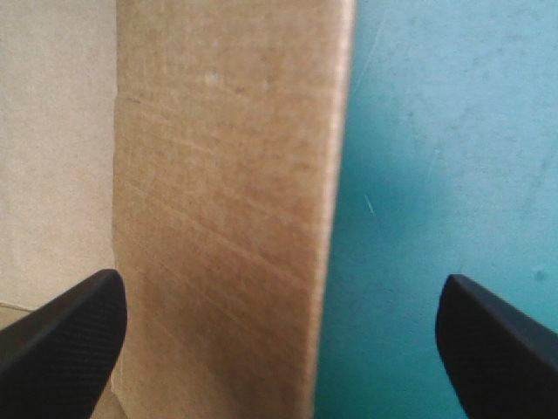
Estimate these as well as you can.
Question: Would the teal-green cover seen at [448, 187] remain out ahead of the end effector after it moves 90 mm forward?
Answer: No

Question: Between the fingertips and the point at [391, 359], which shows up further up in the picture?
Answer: The fingertips

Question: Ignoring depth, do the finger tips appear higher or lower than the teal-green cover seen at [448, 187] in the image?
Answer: Lower

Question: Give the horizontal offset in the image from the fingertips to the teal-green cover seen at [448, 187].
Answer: Right 0.070 m

